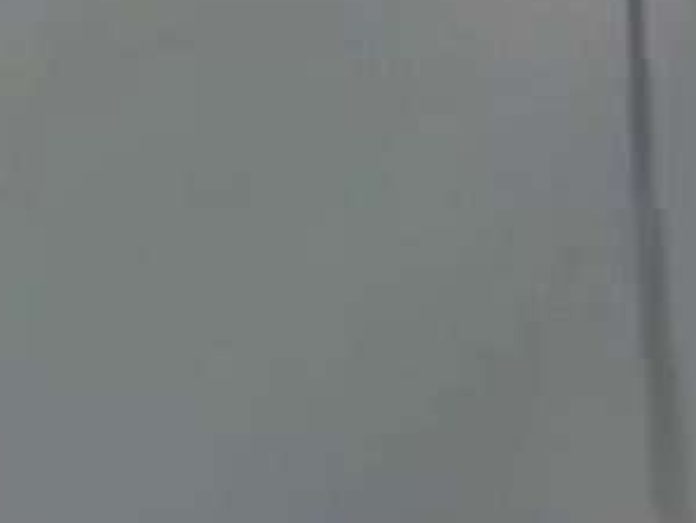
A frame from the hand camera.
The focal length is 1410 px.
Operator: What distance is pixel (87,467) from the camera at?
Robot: ~476 mm.
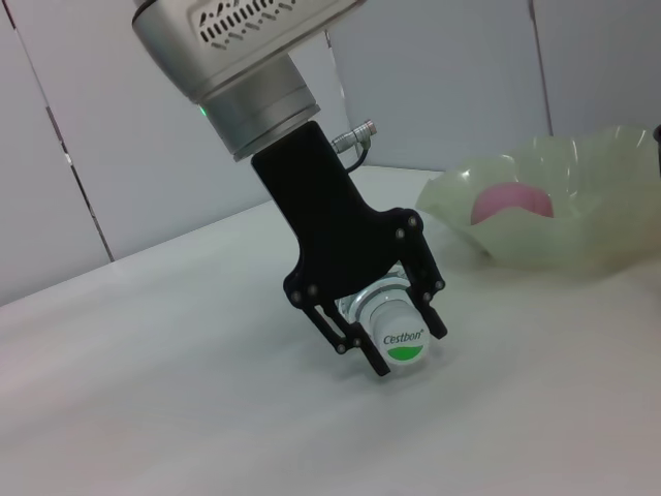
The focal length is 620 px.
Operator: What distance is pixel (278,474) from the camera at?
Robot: ~328 mm.
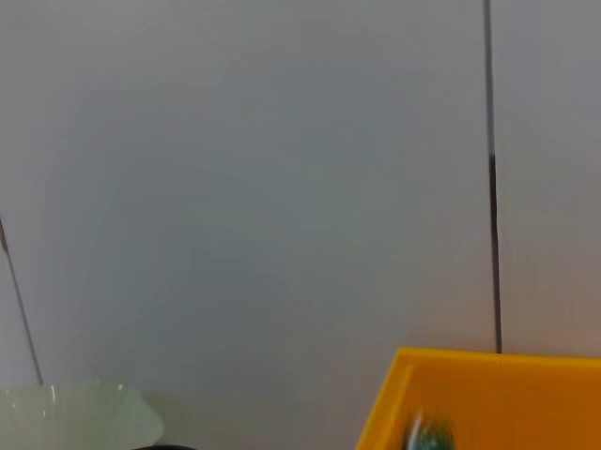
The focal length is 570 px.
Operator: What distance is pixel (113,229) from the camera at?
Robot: ~437 mm.
